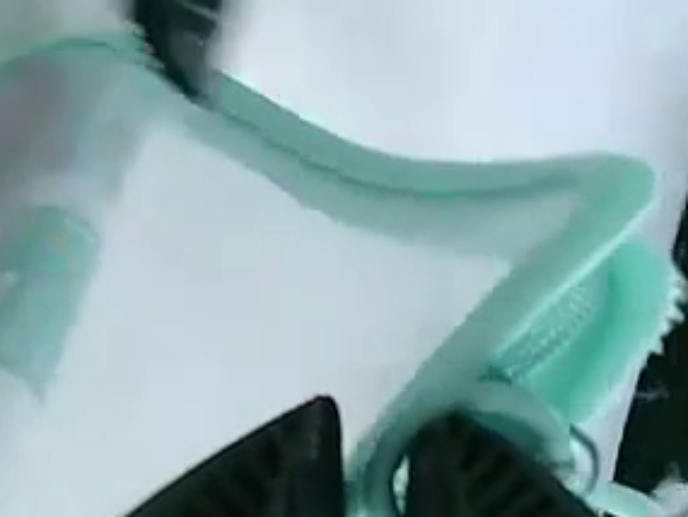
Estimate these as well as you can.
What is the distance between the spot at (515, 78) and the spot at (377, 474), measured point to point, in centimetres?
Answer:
Roughly 26.8cm.
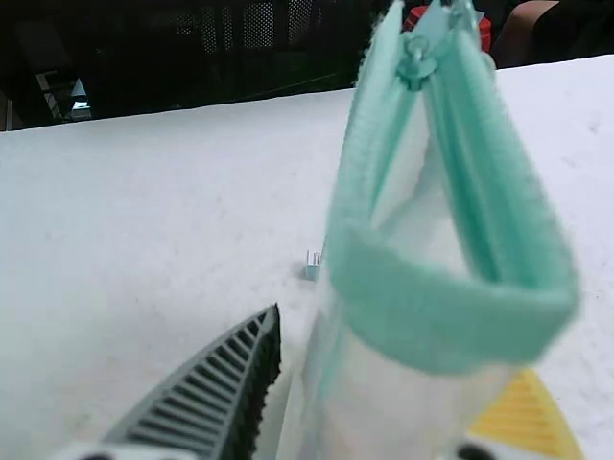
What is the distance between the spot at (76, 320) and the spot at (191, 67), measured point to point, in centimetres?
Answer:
Roughly 46.4cm.
